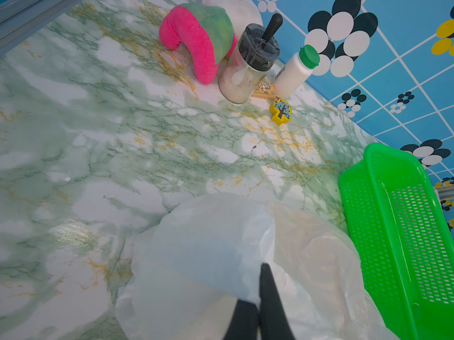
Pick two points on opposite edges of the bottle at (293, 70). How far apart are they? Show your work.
Actual size ≈ 4.9 cm
Edges: (286, 63), (304, 81)
Apparent size = √((304 − 286)² + (81 − 63)²) = 25 px
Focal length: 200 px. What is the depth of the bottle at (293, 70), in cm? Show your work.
Distance from the camera = focal length × actual size / apparent size = 200 × 4.9 / 25 = 39.2 cm
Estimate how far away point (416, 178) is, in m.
0.498
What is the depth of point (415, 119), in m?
0.582
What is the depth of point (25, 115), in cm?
21.2
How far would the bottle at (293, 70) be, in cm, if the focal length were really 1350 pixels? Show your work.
Distance from the camera = focal length × actual size / apparent size = 1350 × 4.9 / 25 = 264.6 cm
